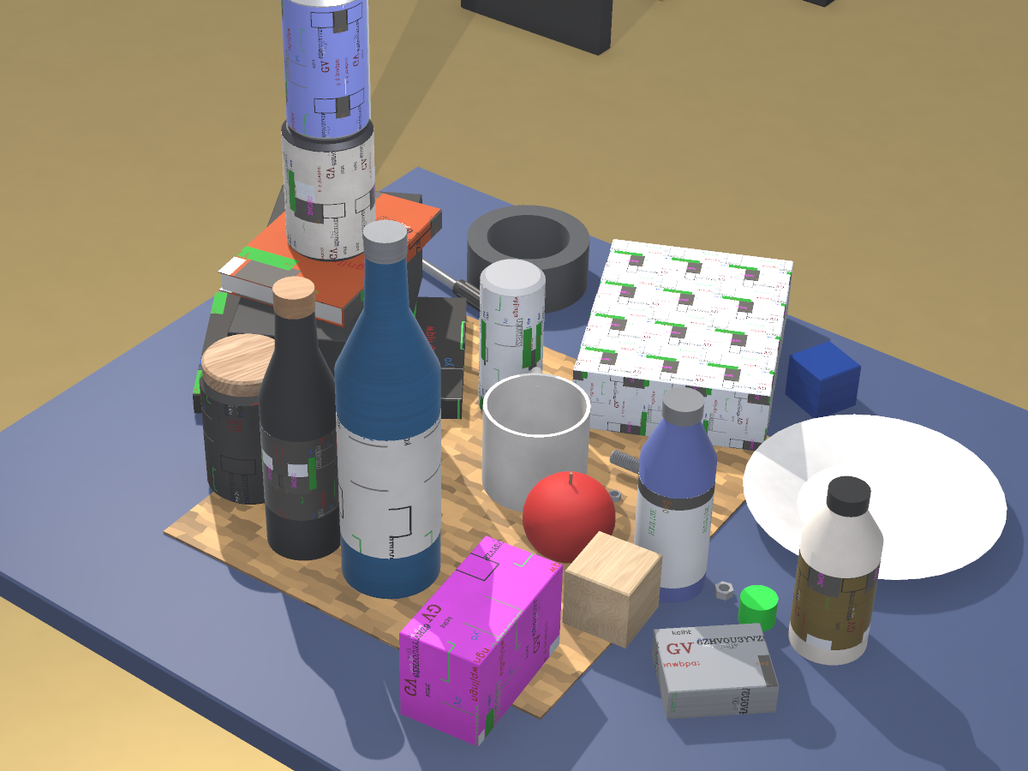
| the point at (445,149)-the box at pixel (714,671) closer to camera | box at pixel (714,671) |
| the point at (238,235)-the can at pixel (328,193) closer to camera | can at pixel (328,193) |
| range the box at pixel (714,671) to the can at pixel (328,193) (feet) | 1.6 |
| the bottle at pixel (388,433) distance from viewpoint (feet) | 4.9 |
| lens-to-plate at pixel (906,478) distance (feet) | 5.6 |
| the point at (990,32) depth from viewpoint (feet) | 13.5 |
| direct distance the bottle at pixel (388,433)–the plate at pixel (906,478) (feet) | 1.5 |
